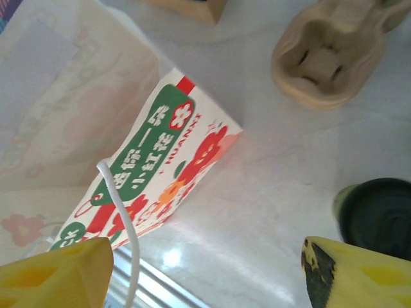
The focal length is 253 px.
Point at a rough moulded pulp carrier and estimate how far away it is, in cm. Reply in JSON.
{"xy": [328, 58], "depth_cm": 31.9}
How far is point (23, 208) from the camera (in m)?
0.262
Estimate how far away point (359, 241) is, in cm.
23.2
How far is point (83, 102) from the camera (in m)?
0.263
